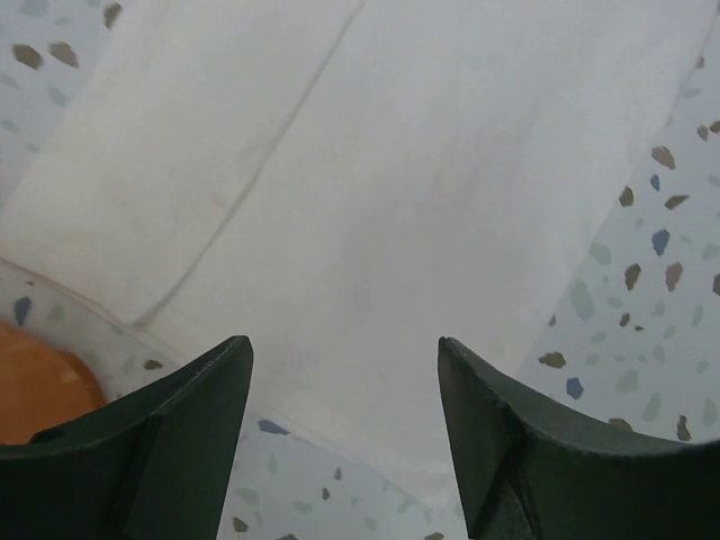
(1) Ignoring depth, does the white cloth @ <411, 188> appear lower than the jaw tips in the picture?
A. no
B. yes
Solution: A
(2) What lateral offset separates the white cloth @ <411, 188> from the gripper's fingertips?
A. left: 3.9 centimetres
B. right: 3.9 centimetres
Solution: B
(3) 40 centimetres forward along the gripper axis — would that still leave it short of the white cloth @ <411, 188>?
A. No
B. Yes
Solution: A
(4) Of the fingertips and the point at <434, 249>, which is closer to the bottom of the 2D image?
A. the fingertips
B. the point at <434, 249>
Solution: A
